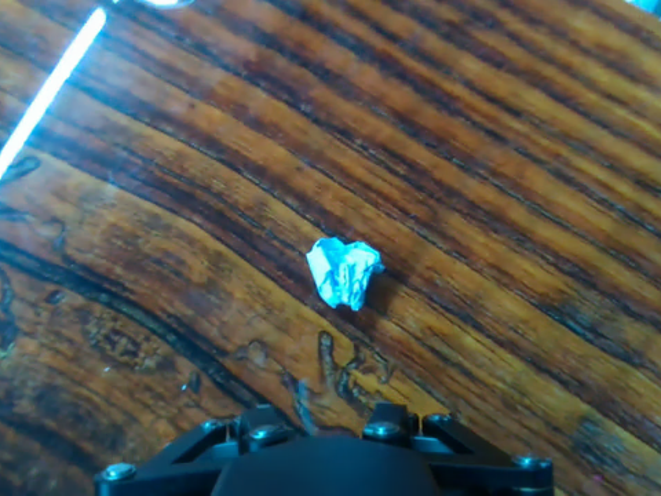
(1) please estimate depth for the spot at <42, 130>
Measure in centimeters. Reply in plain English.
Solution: Looking through the camera, the spot at <42, 130> is about 33cm away.
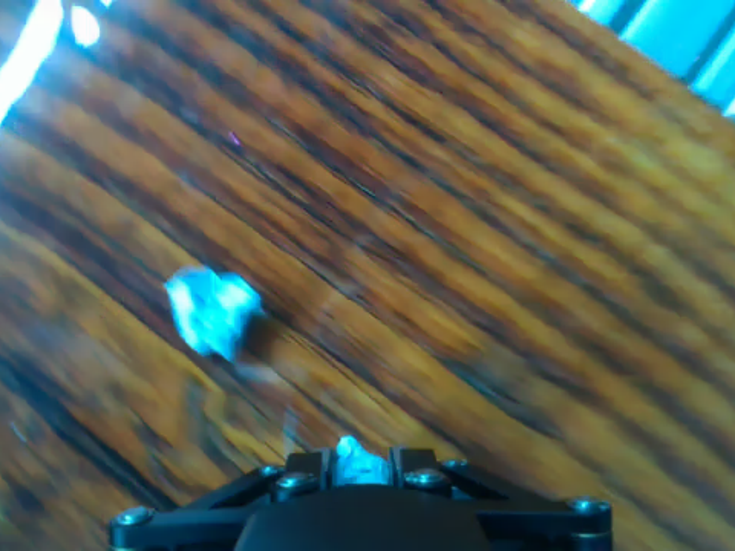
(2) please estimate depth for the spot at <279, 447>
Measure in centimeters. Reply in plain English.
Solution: Looking through the camera, the spot at <279, 447> is about 36cm away.
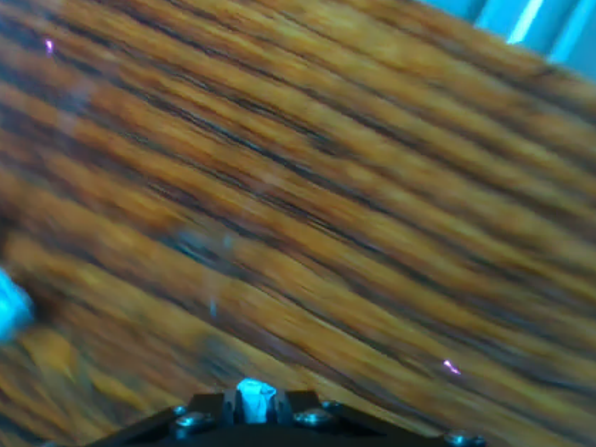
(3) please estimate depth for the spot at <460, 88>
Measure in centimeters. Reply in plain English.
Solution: Looking through the camera, the spot at <460, 88> is about 31cm away.
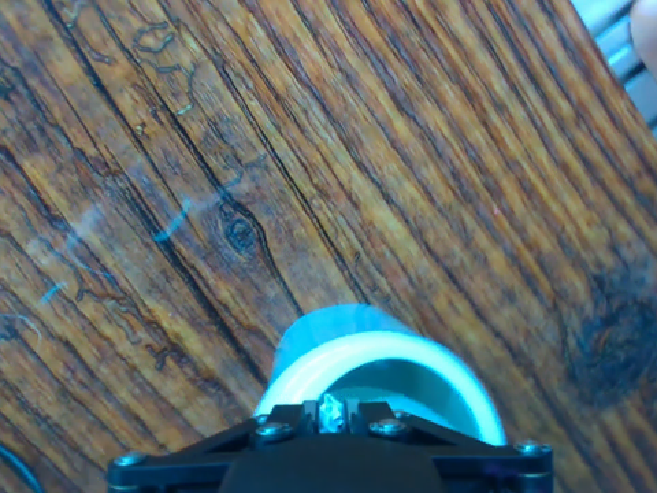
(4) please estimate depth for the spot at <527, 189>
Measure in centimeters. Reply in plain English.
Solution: Looking through the camera, the spot at <527, 189> is about 42cm away.
